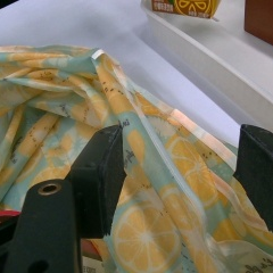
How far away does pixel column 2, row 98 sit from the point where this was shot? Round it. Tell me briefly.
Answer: Close to 22 centimetres.
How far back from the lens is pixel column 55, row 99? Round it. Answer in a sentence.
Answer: The depth is 23 centimetres.
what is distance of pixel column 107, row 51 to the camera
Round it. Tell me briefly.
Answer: Approximately 30 centimetres.
